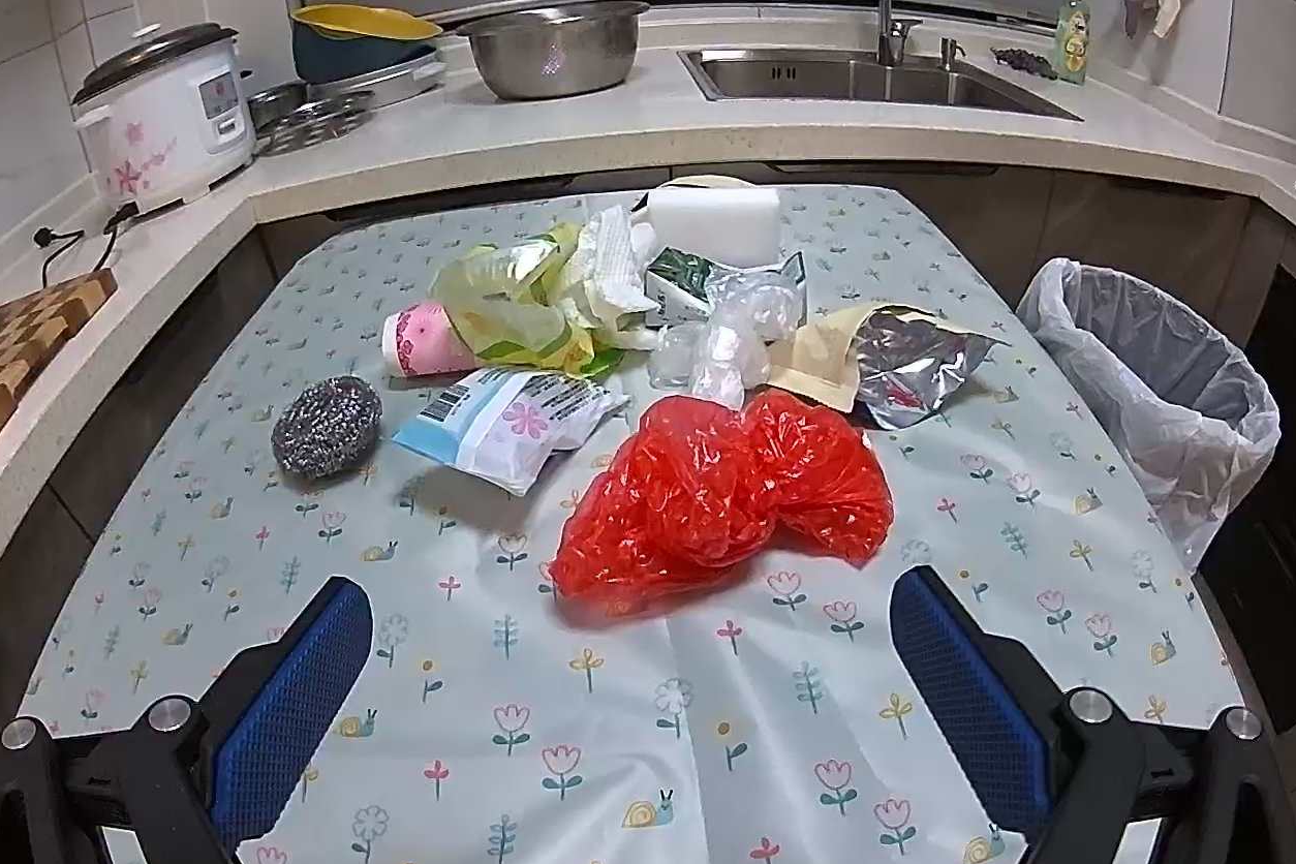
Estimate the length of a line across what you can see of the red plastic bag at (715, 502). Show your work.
Actual size ≈ 7.4 cm
Edges: (700, 400), (725, 570)
Size in pixels = √((725 − 700)² + (570 − 400)²) = 172 px
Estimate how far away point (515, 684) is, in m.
0.25
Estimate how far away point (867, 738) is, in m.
0.21
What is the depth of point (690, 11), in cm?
105.2
